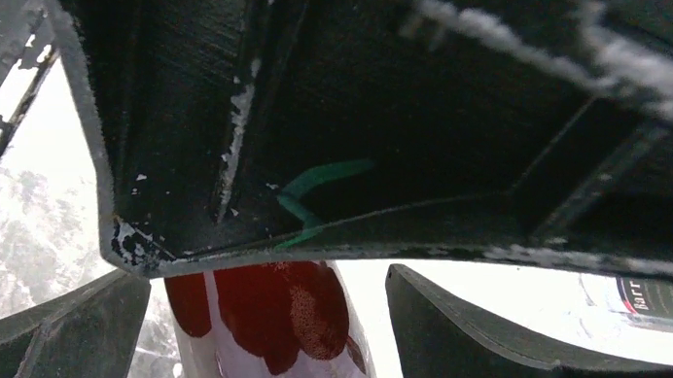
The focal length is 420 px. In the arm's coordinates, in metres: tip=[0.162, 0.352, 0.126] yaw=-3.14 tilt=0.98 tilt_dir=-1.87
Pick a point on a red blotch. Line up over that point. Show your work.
Red blotch: pixel (279, 358)
Going straight down, the gripper lands at: (264, 273)
Gap right in the picture: about -0.013 m (measured parallel to the ground, though from here the point appears right of the landing spot)
Gap up in the picture: about -0.018 m
Picture right, in the arm's axes = (cos(yaw), sin(yaw)) = (cos(-3.14), sin(-3.14)) = (-1.000, -0.002)
Picture up, in the arm's axes = (-sin(yaw), cos(yaw)) = (0.002, -1.000)
Move = gap right * picture right + gap up * picture up = -0.013 * (-1.000, -0.002) + (-0.018) * (0.002, -1.000) = (0.013, 0.018) m
Target = tip + move = (0.162, 0.352) + (0.013, 0.018) = (0.175, 0.370) m
Length of the move = sqrt(0.013^2 + 0.018^2) = 0.022 m
Lined up before the move (within 0.02 m)? 0.022 >= 0.02, so no
